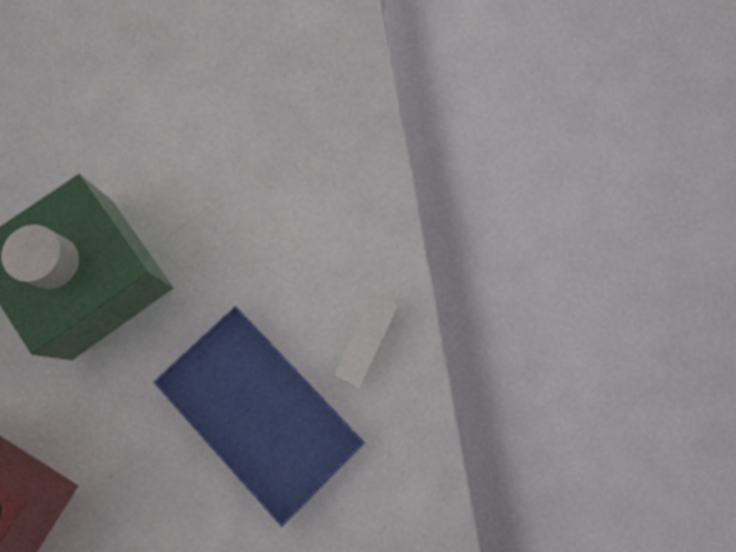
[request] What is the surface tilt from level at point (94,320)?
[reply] Approx. 89°.
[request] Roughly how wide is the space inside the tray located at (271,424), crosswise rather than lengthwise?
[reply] Approx. 3 in.
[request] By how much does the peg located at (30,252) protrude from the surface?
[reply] Approx. 1 in.
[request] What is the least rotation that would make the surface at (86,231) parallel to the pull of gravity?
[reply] Approx. 90°.
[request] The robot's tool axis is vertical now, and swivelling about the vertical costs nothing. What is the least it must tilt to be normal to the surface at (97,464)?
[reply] Approx. 0°.
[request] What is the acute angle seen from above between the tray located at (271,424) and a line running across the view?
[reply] Approx. 45°.
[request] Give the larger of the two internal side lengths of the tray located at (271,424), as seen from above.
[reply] Approx. 6 in.
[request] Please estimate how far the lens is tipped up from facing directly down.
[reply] Approx. 13°.
